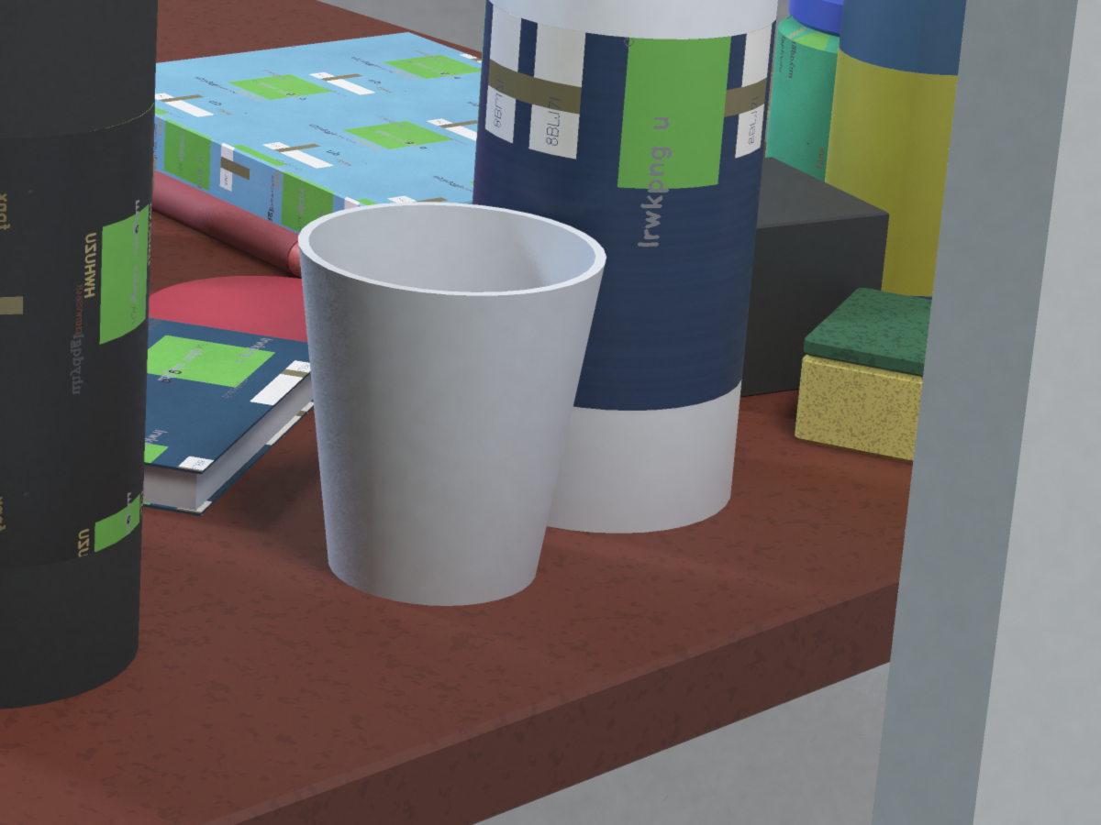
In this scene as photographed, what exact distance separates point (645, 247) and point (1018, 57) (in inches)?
19.32

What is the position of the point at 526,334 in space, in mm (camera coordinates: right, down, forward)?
(-7, -22, 917)

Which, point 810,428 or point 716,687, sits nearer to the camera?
point 716,687

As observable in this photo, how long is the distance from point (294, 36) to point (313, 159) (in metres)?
0.318

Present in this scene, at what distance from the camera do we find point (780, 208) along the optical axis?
113.7cm

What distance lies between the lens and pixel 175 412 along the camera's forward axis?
1.043 m

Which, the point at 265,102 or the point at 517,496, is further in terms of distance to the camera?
the point at 265,102

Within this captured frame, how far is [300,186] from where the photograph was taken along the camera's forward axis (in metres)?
1.245

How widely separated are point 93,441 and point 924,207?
0.433 meters

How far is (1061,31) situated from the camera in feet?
1.593

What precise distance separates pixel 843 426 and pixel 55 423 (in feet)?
1.085

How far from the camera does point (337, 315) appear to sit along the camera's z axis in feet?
3.026

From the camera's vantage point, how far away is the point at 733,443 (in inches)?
40.82

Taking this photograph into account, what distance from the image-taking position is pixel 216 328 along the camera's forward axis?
3.678 feet

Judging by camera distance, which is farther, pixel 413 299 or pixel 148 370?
pixel 148 370

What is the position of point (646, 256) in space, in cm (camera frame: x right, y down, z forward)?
(2.8, -4.6, 98.2)

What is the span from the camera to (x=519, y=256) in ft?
3.223
